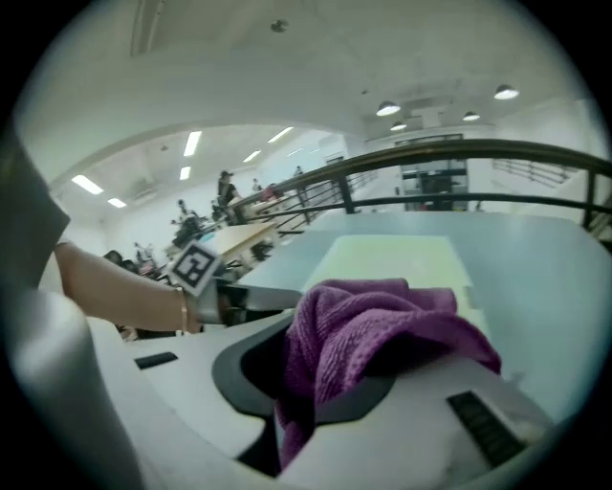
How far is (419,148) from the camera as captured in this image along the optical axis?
1.424 feet

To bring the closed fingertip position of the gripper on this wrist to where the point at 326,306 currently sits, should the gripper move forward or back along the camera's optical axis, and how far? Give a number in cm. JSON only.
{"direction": "back", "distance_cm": 2.7}

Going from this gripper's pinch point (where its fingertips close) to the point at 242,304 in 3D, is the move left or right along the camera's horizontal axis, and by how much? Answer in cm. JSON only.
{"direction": "left", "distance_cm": 7.2}

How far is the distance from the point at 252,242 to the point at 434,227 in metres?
0.99

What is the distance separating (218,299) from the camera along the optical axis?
0.521 feet

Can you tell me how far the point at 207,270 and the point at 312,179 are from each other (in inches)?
31.77

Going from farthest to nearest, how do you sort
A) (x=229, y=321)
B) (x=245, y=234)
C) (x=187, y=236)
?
(x=187, y=236), (x=245, y=234), (x=229, y=321)

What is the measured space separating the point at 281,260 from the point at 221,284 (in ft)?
1.04

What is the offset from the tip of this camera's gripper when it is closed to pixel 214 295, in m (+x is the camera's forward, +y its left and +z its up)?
(0.044, 0.102, -0.012)

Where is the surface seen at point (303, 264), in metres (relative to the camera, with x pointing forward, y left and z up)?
(0.419, 0.006, -0.068)

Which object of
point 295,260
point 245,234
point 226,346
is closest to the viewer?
point 226,346

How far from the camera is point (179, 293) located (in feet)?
0.47

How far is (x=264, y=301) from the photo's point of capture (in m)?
0.17

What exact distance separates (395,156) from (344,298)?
68.5 centimetres

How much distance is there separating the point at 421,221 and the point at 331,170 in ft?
1.68

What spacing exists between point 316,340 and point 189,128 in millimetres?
2541

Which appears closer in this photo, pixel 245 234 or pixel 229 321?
pixel 229 321

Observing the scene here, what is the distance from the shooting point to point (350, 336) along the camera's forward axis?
0.06 meters

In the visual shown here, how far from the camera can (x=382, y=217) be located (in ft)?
1.84

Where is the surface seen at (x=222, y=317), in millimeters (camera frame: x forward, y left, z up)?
(157, 106, -97)

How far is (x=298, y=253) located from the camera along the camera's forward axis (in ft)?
1.63

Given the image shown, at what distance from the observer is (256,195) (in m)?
1.27

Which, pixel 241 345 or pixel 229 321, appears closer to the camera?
pixel 241 345

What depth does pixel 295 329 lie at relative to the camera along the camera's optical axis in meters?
0.08

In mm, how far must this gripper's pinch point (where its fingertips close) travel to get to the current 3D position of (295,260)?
348

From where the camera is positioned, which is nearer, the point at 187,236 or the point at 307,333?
the point at 307,333

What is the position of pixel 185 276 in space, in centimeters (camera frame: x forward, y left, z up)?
(14.4, 14.7, -4.2)
